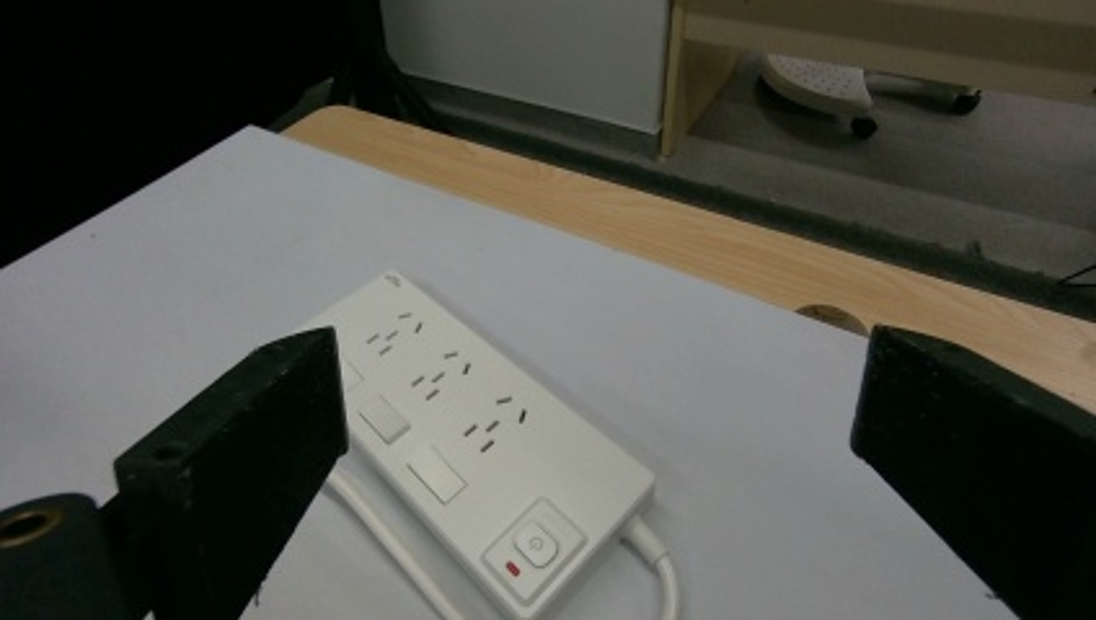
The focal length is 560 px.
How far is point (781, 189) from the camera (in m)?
1.427
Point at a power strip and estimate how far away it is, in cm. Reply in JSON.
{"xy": [479, 453], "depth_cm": 26.9}
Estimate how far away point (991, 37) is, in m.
1.043
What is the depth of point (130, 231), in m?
0.453
